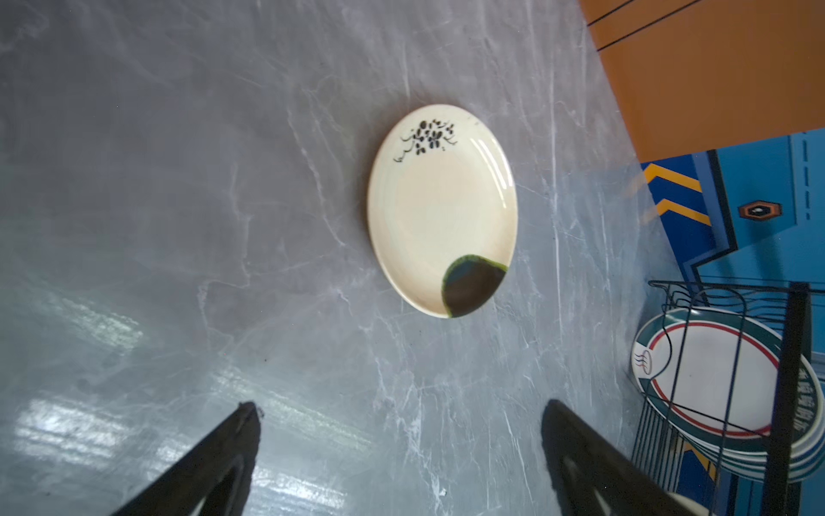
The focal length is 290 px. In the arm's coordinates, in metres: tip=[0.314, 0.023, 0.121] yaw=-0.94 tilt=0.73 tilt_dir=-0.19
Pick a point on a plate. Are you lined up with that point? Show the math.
Plate: at (442, 208)
Going straight down, the gripper lands at: (306, 340)
Offset right in the picture ≈ 0.108 m
Offset up in the picture ≈ 0.086 m
Picture right, in the arm's axes = (cos(yaw), sin(yaw)) = (cos(-0.94), sin(-0.94)) = (0.590, -0.808)
Picture up, in the arm's axes = (-sin(yaw), cos(yaw)) = (0.808, 0.590)
Move = offset right · picture right + offset up · picture up = 0.108 · (0.590, -0.808) + 0.086 · (0.808, 0.590) = (0.133, -0.037) m
Target = tip + move = (0.314, 0.023) + (0.133, -0.037) = (0.447, -0.014) m
Distance to move = √(0.133² + (-0.037)²) = 0.138 m
Lined up (within 0.02 m)? 0.138 ≥ 0.02, so no
